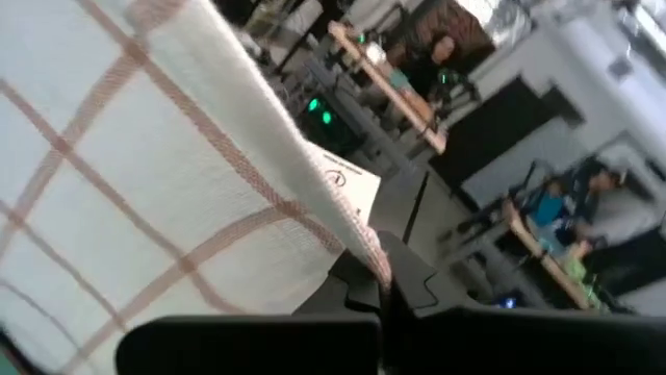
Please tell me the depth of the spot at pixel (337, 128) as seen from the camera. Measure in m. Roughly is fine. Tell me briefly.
2.8 m from the camera.
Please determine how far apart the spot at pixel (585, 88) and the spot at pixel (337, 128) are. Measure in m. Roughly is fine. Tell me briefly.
About 2.7 m, straight-line.
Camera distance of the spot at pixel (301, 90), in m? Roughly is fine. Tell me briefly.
2.9 m from the camera.
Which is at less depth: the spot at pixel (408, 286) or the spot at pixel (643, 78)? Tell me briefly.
That's the spot at pixel (408, 286).
